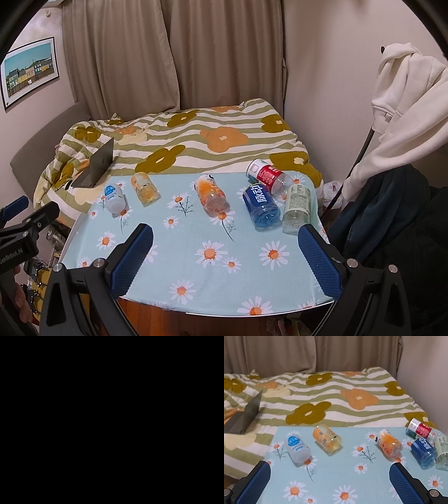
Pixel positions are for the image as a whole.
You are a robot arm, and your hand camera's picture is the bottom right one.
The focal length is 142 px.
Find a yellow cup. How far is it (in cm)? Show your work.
Pixel: (328, 439)
Opposite edges: (314, 428), (338, 449)
Size in the image = √((338 − 314)² + (449 − 428)²) = 32 px
Real size ≈ 10.3 cm
Depth = focal length × real size ÷ size in the image = 142 × 10.3 ÷ 32 = 45.7 cm
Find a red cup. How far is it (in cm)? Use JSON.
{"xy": [420, 430], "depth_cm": 44.3}
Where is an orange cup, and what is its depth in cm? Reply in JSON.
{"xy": [389, 445], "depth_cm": 39.9}
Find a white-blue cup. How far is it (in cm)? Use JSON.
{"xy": [297, 449], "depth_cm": 38.4}
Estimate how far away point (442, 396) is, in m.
0.79
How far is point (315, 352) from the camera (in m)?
1.32
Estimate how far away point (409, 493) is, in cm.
7.5
